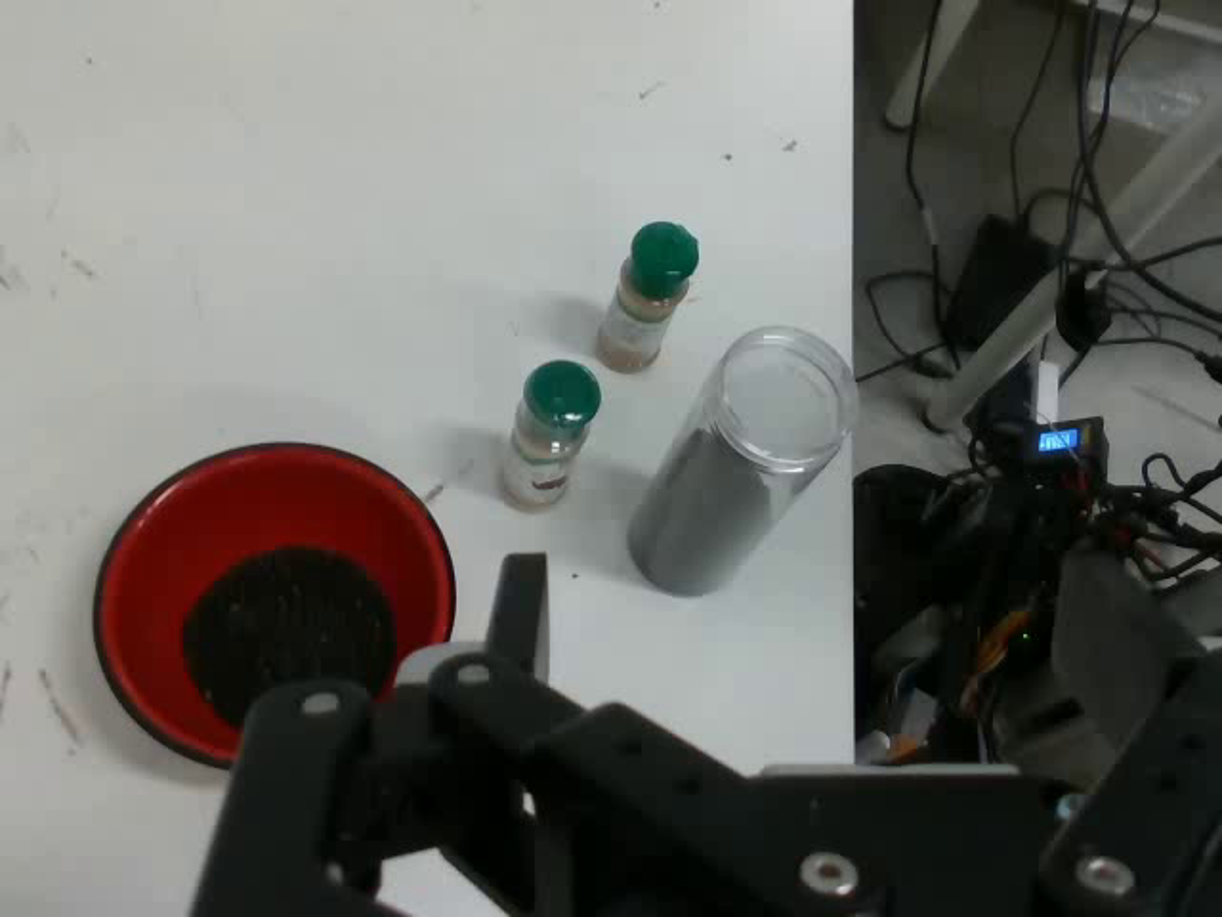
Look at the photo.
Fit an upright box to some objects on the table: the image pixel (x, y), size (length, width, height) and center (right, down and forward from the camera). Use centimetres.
1. clear plastic jar: [779, 404], [6.4, 6.0, 17.8], [5.6, 1.1, 55.9] cm
2. spice jar with green lid: [556, 409], [4.0, 3.6, 10.2], [-3.3, -0.6, 59.1] cm
3. red bowl: [222, 511], [15.2, 12.7, 6.0], [-16.2, 6.5, 55.3] cm
4. spice jar with green lid: [663, 258], [3.5, 3.5, 10.1], [1.7, -8.5, 64.0] cm

